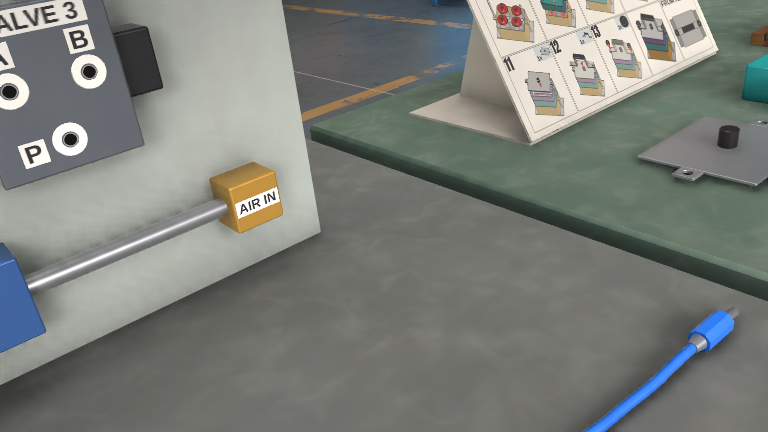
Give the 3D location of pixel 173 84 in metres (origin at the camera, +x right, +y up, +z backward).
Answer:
(-0.145, 0.091, -0.453)

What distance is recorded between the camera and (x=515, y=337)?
1.388ft

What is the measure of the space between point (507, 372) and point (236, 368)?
0.565ft

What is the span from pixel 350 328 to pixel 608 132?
41.1cm

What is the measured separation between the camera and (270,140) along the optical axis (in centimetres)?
51.8

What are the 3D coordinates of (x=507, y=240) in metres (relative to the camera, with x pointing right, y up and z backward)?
(0.100, -0.020, -0.533)

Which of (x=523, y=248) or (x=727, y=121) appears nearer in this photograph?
(x=523, y=248)

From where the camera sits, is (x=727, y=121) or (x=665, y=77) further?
(x=665, y=77)

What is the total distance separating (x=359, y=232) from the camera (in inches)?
22.49

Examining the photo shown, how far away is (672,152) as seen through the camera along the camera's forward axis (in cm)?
63.4

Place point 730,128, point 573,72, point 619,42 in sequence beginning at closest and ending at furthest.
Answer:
point 730,128
point 573,72
point 619,42

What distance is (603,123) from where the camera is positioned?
0.740m

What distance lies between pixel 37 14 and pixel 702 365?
0.423 meters

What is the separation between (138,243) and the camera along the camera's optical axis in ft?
1.462

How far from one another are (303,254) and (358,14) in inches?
229.68

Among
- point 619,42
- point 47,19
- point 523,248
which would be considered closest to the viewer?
point 47,19

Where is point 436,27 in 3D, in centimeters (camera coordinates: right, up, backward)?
(41.5, 149.0, -519.9)

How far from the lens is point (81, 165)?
397 mm

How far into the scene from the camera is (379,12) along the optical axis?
6.042m

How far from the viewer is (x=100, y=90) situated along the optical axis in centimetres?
39.2

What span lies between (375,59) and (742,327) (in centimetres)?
424.3

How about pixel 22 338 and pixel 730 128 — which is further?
pixel 730 128

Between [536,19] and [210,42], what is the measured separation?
1.371ft
